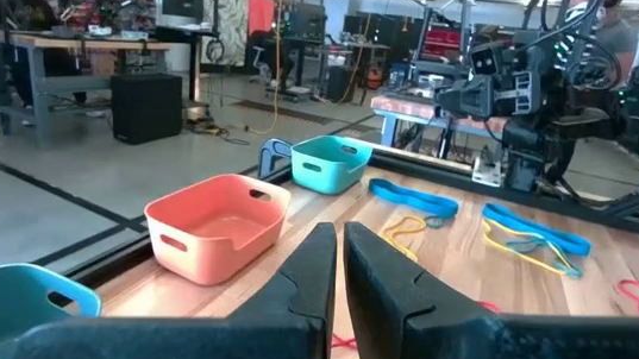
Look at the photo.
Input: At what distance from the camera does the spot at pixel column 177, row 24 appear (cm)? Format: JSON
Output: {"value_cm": 389.6}
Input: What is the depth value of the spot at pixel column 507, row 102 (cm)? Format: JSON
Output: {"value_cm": 56.1}
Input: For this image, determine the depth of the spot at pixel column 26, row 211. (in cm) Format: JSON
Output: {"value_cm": 208.2}
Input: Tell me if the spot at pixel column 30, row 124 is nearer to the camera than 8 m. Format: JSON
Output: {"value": true}
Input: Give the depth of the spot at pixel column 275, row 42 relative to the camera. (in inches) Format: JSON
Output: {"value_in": 200.8}
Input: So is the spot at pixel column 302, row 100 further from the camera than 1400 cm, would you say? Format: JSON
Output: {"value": false}
